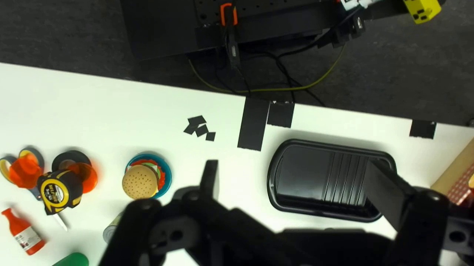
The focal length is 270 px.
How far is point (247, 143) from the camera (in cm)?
56.5
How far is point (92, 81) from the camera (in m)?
0.545
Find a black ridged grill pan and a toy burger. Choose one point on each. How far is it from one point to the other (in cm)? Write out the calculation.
Black ridged grill pan: pixel (318, 174), depth ≈ 56.1 cm
Toy burger: pixel (141, 182), depth ≈ 51.1 cm
Gap in the image plane ≈ 34.8 cm
Depth gap = 56.1 - 51.1 = 5.0 cm
Distance = sqrt(gap in the image plane^2 + depth gap^2) = sqrt(34.8^2 + 5.0^2) = 35.2 cm
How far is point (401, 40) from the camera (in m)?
1.405
